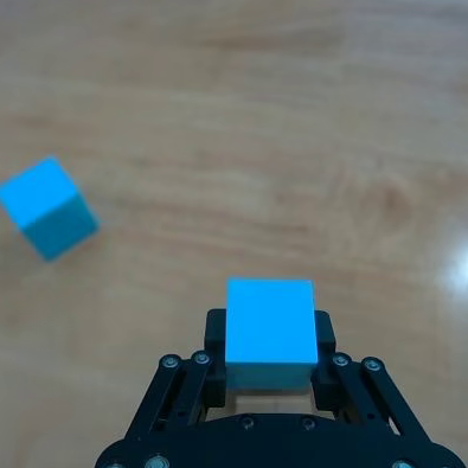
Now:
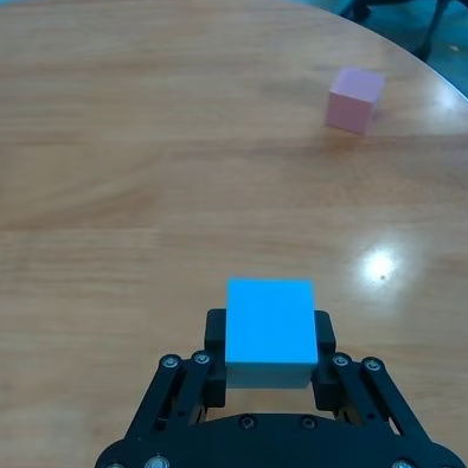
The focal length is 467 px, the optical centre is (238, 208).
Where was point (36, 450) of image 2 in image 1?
[227, 201]
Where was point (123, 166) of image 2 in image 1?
[311, 12]
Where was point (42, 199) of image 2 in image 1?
[234, 28]
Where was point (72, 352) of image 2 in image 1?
[261, 139]
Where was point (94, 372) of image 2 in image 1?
[280, 156]
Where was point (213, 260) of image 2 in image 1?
[397, 91]
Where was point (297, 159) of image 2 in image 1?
out of view
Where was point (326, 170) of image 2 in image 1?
out of view
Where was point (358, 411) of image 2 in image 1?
on the gripper
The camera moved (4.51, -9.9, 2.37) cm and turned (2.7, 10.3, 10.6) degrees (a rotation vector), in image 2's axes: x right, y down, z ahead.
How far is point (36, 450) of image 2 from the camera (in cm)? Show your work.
In image 1: (227, 201)
Lens distortion: small
Without the rotation = (227, 201) rotated by (-2.7, -10.3, -10.6) degrees = (143, 233)
Parallax in y = 233 − 450 = -217 px
Pixels from centre = 233 − 208 = 25 px
Depth = (focal length × move down − pixels from centre × move ahead) / parallax = (467 × (-9.9) − 25 × 2.37) / (-217) = (-4623.3 − 59.25) / (-217) = -4682.55 / (-217) = 21.6 cm
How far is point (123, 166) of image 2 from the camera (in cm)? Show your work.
In image 1: (311, 12)
Lens distortion: small
Without the rotation = (311, 12) rotated by (-2.7, -10.3, -10.6) degrees = (192, 36)
Parallax in y = 36 − 166 = -130 px
Pixels from centre = 36 − 208 = -172 px
Depth = (focal length × move down − pixels from centre × move ahead) / parallax = (467 × (-9.9) − (-172) × 2.37) / (-130) = (-4623.3 − (-407.64)) / (-130) = -4215.66 / (-130) = 32.4 cm
